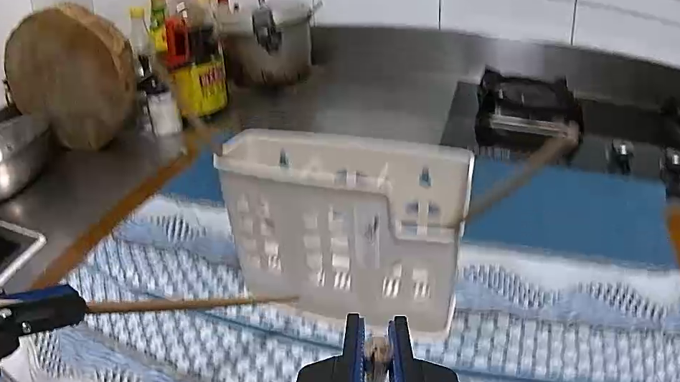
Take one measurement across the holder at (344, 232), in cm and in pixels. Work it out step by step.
True size: about 15.4 cm
Opposite edges: (321, 316), (349, 135)
Size in pixels = sqrt((349 - 321)^2 + (316 - 135)^2) = 183 px
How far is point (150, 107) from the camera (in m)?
0.765
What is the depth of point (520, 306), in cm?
38.5
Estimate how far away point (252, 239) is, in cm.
35.6
